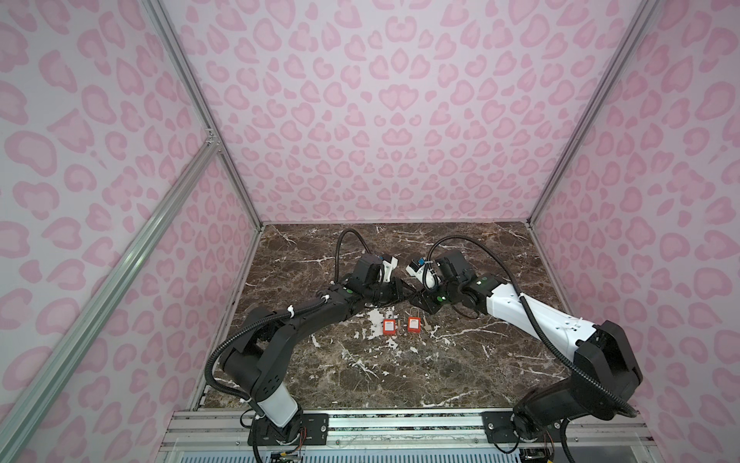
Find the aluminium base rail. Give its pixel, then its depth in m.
(412, 431), 0.759 m
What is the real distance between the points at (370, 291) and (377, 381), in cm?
28.6
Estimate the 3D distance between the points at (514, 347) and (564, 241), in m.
0.47
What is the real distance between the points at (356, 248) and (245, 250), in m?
0.46
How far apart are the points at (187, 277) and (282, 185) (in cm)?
46.8
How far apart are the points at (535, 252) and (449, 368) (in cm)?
59.1
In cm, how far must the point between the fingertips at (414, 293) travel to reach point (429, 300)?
11.3
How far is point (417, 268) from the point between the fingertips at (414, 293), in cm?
13.1
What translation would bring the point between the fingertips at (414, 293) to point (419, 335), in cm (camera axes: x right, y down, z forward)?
2.5, 14.2, 6.2
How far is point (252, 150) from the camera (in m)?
1.01
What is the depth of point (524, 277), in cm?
105.4
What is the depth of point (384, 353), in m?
0.88
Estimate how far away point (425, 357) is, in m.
0.87
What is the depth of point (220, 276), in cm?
100.9
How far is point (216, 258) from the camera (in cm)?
99.1
